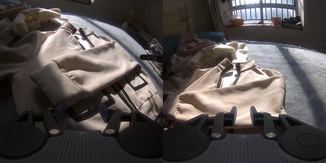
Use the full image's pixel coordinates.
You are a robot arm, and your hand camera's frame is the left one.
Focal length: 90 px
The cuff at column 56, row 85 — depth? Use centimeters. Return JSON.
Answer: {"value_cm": 18.3}
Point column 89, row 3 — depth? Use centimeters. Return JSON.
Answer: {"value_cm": 129.9}
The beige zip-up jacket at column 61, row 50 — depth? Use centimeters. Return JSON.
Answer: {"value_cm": 29.9}
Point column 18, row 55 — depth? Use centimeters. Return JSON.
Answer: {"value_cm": 21.8}
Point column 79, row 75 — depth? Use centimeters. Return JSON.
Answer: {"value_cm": 23.5}
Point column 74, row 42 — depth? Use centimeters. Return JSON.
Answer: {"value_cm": 34.5}
